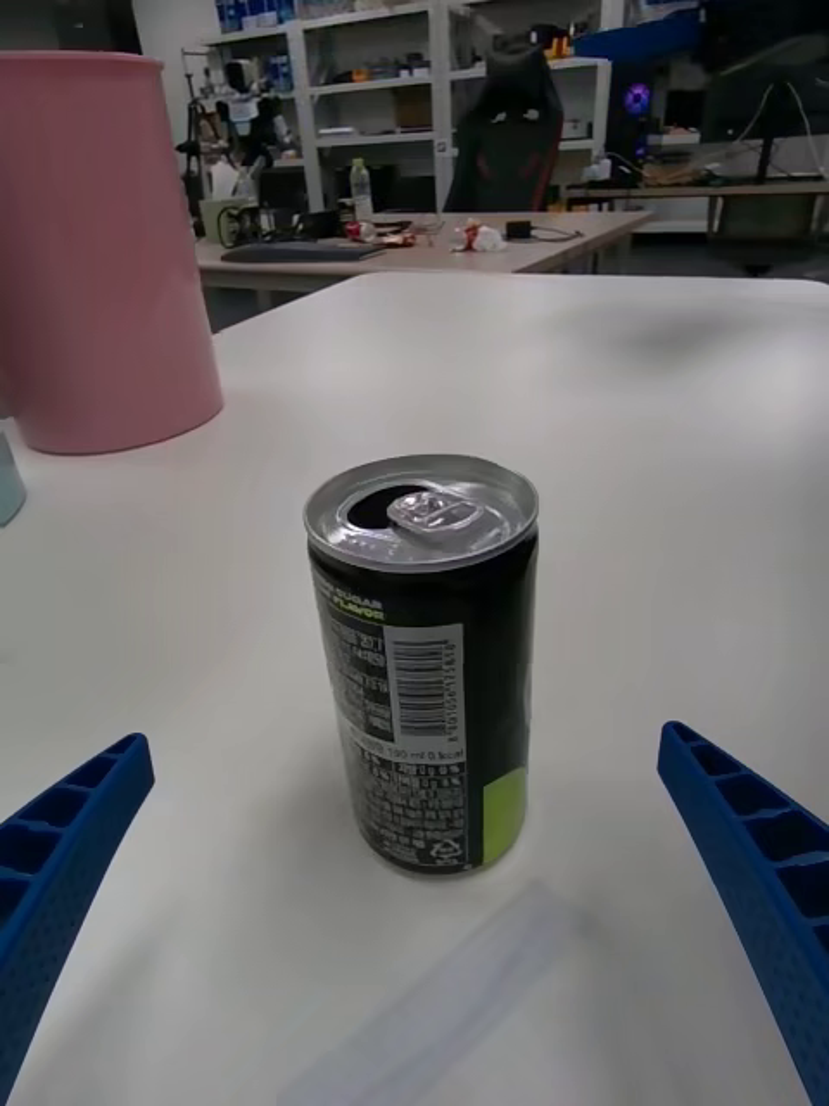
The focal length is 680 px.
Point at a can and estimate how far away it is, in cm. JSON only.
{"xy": [427, 600], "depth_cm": 13.6}
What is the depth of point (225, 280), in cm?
183.7
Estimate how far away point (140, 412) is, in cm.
46.0
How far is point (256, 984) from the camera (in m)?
0.162
